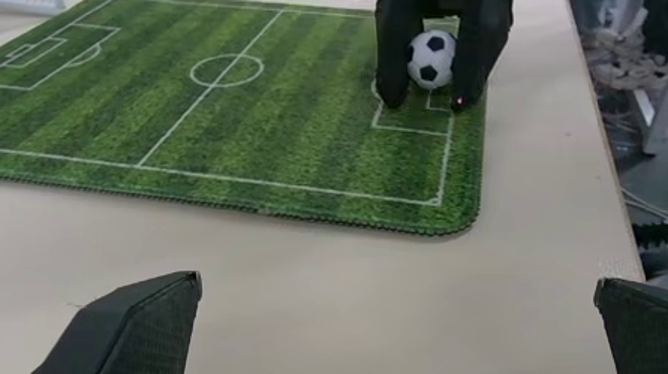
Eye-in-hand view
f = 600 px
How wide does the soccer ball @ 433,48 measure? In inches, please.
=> Around 0.7in.
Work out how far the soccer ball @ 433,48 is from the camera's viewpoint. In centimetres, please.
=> Around 22.3cm.
